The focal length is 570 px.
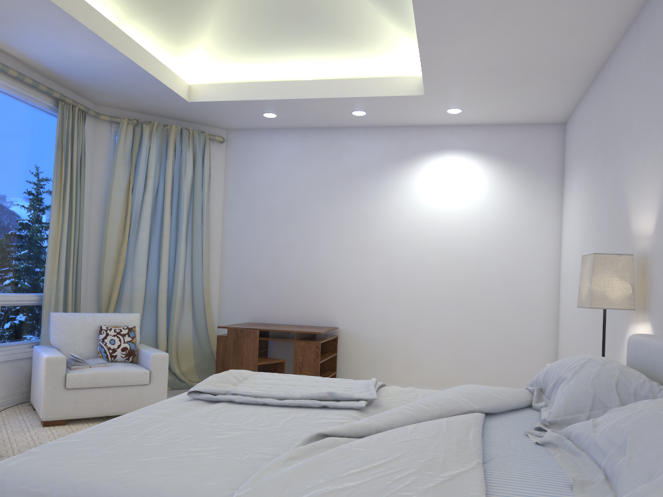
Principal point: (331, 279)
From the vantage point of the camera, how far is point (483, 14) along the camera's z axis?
3.16m

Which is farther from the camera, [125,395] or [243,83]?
[243,83]

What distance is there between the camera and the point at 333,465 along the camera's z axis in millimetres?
1310

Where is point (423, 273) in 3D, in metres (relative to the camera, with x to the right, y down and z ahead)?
(0.84, -0.05, 5.27)

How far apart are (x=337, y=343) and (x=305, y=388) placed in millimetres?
3106

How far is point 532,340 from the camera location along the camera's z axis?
16.6 feet

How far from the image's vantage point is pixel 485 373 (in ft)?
16.8

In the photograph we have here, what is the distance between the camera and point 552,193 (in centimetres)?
506

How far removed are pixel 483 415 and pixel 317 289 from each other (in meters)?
3.50

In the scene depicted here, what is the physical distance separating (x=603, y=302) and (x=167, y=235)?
12.5ft

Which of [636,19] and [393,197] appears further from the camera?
[393,197]

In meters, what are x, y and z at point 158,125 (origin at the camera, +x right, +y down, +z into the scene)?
(-1.59, -1.41, 5.26)

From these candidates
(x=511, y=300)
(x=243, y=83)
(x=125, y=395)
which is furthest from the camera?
(x=511, y=300)

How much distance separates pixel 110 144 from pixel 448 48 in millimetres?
3121

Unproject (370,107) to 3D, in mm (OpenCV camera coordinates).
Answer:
(330, -1449, 4823)

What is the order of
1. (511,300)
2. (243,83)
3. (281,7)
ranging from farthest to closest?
(511,300) > (243,83) > (281,7)

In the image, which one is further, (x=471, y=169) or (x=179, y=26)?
(x=471, y=169)

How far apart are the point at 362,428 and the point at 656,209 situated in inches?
75.4

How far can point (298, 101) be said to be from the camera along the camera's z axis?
4.75 metres

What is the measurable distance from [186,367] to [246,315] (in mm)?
742

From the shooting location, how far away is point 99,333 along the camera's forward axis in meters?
4.17

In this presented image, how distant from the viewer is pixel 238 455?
4.75 ft

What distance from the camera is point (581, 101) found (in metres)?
4.44
